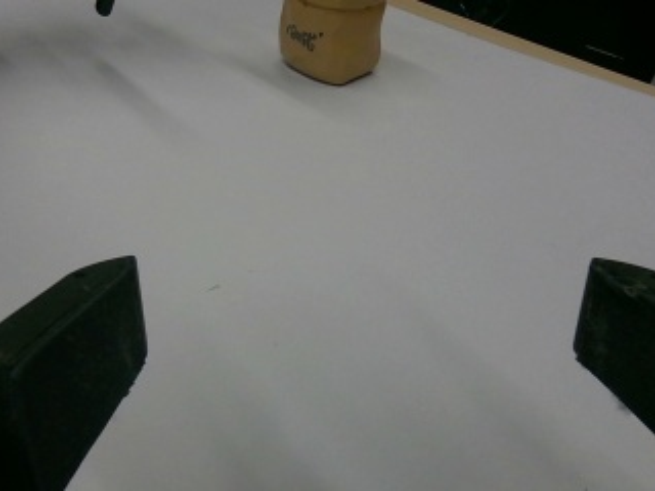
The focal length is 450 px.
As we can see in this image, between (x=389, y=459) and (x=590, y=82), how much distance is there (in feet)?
1.225

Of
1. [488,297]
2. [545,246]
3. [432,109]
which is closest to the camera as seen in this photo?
[488,297]

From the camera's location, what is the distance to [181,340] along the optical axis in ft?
0.596

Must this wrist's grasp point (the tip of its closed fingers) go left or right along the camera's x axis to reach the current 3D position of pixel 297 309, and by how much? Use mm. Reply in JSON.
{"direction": "left", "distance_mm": 20}

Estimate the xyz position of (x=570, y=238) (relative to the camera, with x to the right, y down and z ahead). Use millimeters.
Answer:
(130, -4, 239)

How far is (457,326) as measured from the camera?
0.194 metres

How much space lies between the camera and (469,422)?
0.163m

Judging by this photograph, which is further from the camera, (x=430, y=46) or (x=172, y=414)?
(x=430, y=46)

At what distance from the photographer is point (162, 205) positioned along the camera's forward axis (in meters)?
0.241

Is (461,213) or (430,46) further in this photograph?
(430,46)

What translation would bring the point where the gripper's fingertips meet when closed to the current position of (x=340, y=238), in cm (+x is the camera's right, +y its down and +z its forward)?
(0.0, -1.0, 11.8)

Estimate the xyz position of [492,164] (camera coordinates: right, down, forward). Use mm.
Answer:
(105, -52, 286)

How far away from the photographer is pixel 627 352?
7.9 cm

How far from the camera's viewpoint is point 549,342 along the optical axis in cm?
19.0

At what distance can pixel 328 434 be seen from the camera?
6.19 inches

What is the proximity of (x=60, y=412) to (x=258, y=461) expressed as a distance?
0.099m

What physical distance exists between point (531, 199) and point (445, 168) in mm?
53

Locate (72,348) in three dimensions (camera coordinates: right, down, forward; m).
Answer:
(-0.039, 0.016, 0.067)

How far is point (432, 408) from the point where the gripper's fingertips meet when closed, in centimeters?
8.3

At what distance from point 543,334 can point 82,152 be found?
27.6cm

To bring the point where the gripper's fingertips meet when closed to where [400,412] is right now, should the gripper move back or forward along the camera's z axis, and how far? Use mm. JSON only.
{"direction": "forward", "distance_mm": 52}

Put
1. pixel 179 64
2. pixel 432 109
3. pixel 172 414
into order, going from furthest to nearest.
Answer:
1. pixel 179 64
2. pixel 432 109
3. pixel 172 414

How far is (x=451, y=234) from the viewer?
0.236 meters

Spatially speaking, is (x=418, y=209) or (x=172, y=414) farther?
(x=418, y=209)

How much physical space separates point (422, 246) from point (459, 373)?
0.235ft

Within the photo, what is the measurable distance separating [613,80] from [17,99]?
49.9 cm

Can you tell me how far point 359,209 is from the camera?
0.811ft
